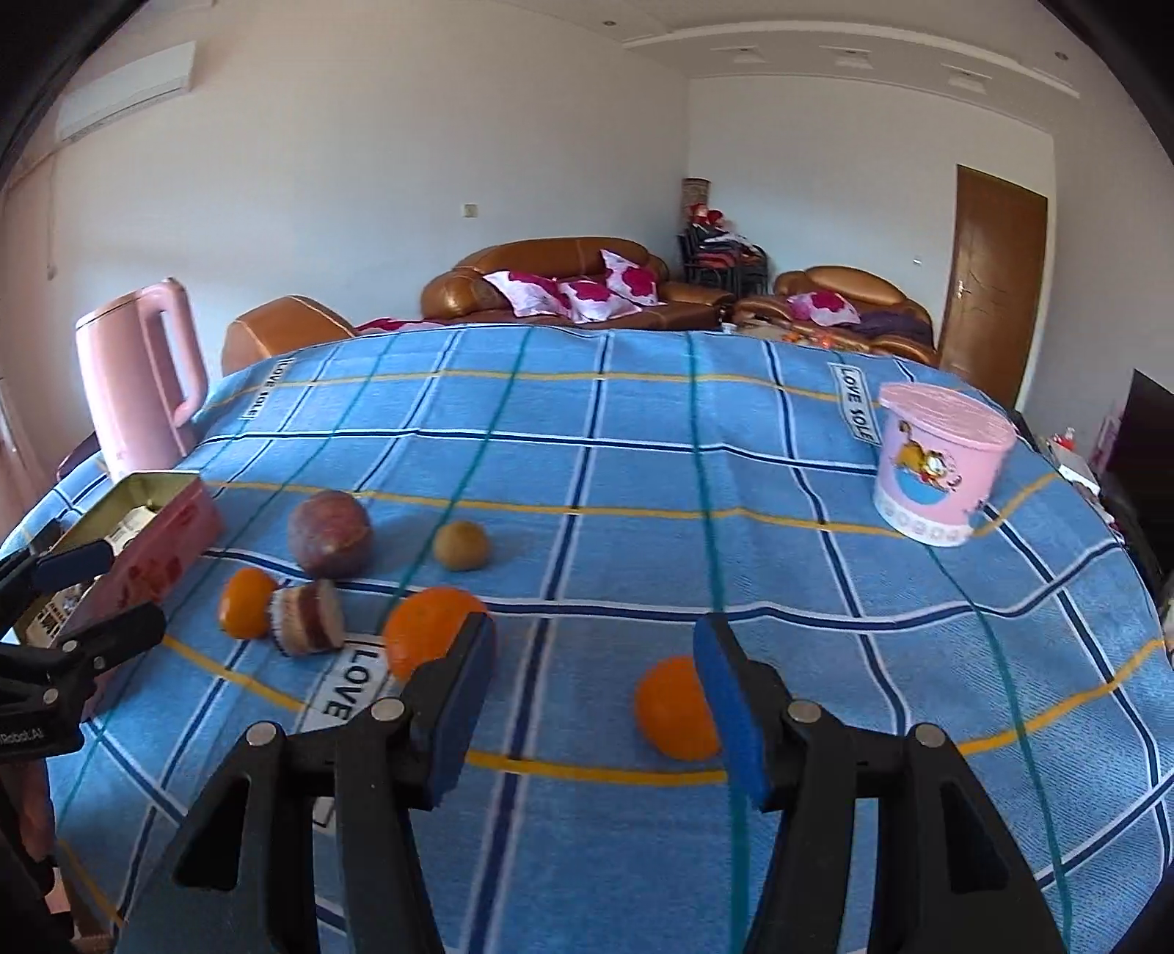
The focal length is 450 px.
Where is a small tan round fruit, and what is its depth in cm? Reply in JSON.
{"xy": [462, 548], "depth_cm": 22.1}
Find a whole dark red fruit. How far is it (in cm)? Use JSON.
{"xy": [332, 538], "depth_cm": 19.9}
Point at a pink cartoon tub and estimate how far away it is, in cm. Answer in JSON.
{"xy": [943, 448], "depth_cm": 20.4}
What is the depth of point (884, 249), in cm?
276.7
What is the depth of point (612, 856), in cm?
11.2
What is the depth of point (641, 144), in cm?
299.1
